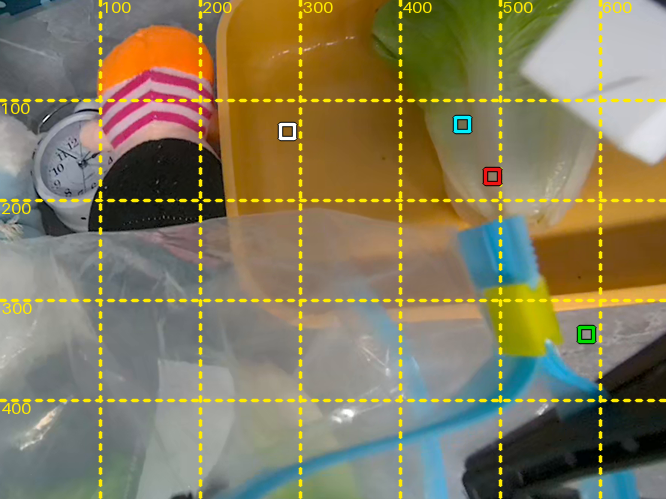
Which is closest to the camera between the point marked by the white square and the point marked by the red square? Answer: the point marked by the red square
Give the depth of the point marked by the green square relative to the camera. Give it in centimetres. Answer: approx. 37.3 centimeters
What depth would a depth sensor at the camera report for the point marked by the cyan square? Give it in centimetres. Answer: approx. 33.3 centimeters
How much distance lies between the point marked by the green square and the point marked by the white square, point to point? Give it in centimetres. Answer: approx. 24.1 centimeters
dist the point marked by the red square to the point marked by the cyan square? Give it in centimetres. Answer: approx. 3.4 centimeters
